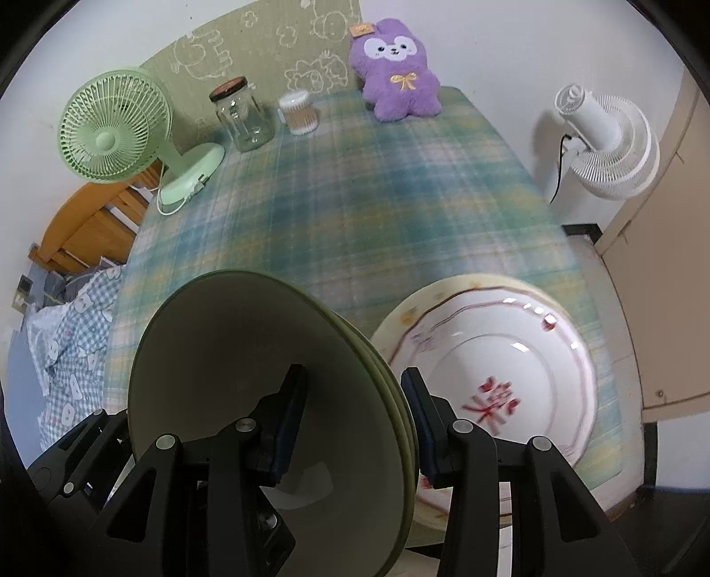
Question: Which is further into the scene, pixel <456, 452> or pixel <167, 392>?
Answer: pixel <167, 392>

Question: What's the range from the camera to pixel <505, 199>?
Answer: 28.9 centimetres

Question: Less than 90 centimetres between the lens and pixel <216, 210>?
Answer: yep

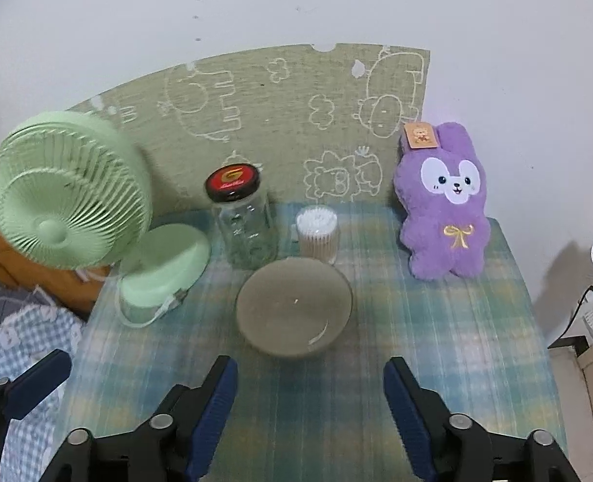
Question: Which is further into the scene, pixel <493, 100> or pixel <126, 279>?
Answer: pixel <126, 279>

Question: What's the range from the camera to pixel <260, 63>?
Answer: 35.4 centimetres

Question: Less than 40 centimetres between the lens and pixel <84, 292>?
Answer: nope

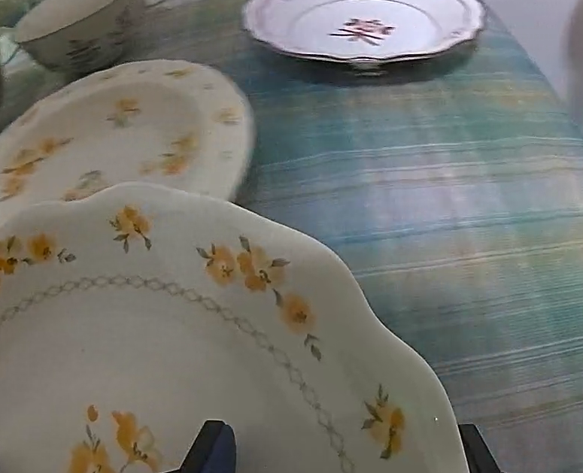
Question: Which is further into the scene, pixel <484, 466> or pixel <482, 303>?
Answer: pixel <482, 303>

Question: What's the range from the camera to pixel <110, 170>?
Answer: 27.3 centimetres

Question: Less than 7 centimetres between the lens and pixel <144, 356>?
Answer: nope

